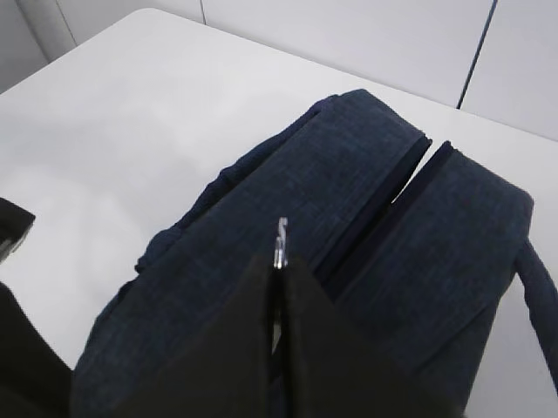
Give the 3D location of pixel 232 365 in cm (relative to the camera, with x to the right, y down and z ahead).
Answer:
(-0.8, 2.7, 6.8)

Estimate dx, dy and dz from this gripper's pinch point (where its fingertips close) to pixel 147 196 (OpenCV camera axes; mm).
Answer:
(-141, -22, 336)

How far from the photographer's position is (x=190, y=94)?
0.575 meters

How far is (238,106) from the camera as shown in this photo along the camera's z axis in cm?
55.0

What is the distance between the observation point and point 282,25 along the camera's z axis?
58.5cm

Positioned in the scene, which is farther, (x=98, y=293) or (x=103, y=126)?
(x=103, y=126)

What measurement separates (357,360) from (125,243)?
386 millimetres

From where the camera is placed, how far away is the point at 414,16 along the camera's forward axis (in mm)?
467

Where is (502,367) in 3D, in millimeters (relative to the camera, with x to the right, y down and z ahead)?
(162, 128, 316)

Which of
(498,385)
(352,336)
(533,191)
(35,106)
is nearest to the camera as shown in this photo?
(352,336)

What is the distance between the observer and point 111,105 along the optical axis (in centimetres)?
57.1

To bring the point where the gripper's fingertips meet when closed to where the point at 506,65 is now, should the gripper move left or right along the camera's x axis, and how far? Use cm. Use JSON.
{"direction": "right", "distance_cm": 23.5}

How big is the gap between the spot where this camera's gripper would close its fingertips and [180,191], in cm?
35.5

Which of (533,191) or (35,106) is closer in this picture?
(533,191)

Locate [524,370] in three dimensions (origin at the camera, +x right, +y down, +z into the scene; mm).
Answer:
(177, 129, 313)

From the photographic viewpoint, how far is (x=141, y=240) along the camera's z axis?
1.371 ft

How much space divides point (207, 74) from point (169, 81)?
54mm

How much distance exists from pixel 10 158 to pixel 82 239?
0.178 meters

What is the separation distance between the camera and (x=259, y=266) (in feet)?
0.348

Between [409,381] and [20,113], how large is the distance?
64.4 centimetres

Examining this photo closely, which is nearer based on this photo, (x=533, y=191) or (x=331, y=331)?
(x=331, y=331)

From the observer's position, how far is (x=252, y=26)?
0.621 meters

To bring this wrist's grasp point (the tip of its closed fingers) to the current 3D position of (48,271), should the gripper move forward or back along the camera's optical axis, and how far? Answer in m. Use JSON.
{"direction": "forward", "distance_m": 0.284}

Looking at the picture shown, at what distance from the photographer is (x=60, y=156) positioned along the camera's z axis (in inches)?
20.13

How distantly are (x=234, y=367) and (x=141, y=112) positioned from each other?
1.754ft

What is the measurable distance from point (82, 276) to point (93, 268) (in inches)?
0.45

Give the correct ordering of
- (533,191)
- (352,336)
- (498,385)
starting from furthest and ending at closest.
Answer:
1. (533,191)
2. (498,385)
3. (352,336)
